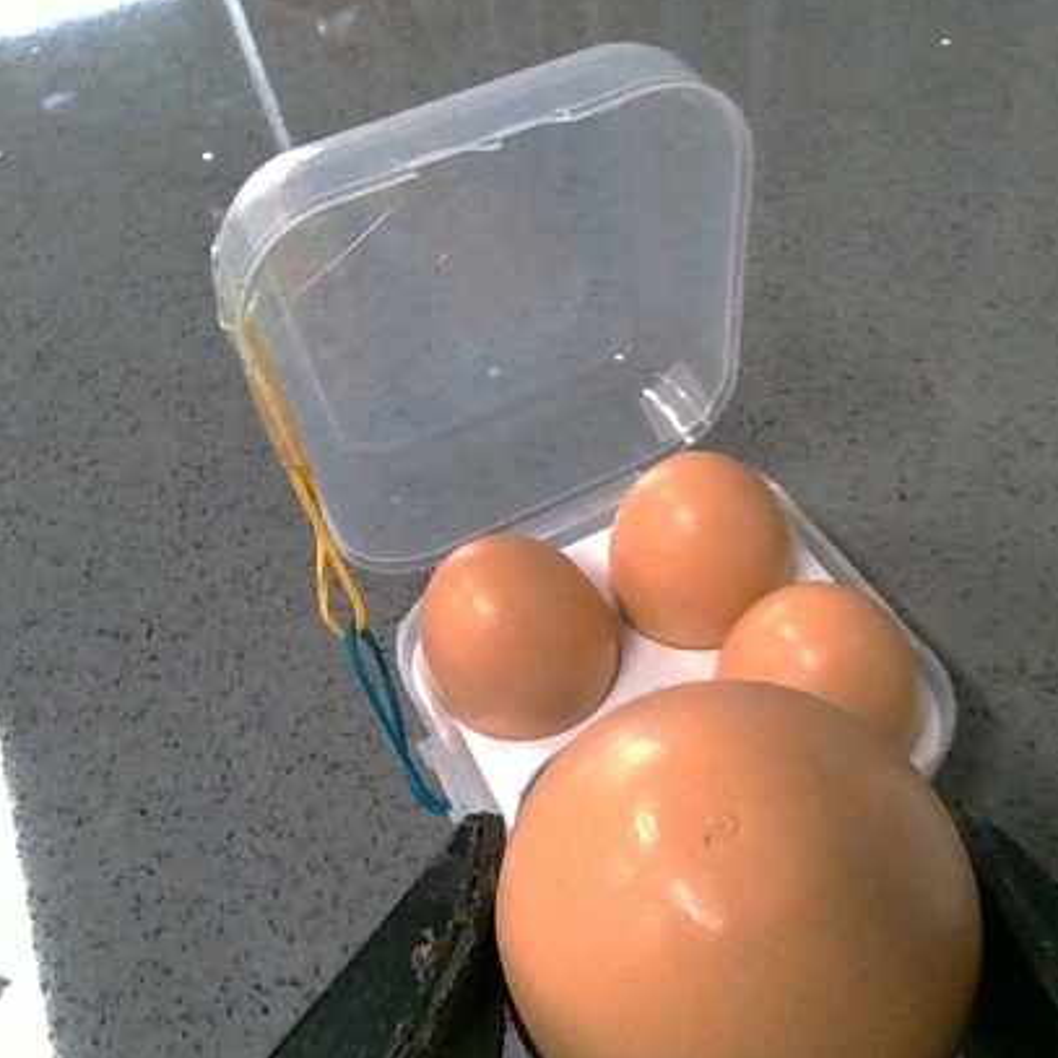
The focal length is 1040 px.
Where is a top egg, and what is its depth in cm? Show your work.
Position in the image: (703, 544)
Endpoints: (625, 612), (764, 484)
Size in the image = √((764 − 625)² + (612 − 484)²) = 189 px
Real size ≈ 4.3 cm
Depth = focal length × real size ÷ size in the image = 1040 × 4.3 ÷ 189 = 23.7 cm
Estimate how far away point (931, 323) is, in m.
0.346
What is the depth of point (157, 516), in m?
0.327
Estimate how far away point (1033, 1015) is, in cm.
7.7
